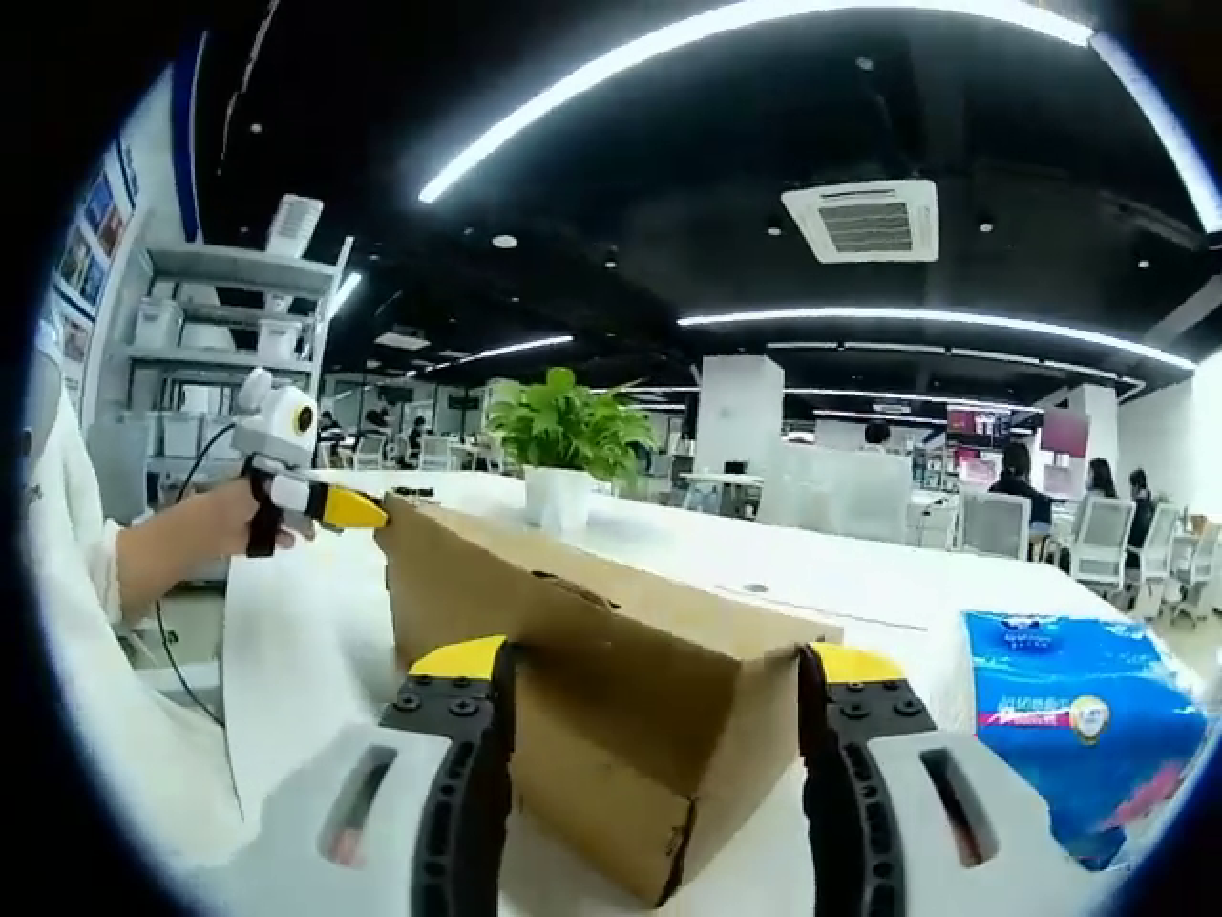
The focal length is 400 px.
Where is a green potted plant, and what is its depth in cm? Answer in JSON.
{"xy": [569, 434], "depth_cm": 77.6}
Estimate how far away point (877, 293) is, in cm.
295.7
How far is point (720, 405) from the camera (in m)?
5.327
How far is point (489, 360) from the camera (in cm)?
520.8
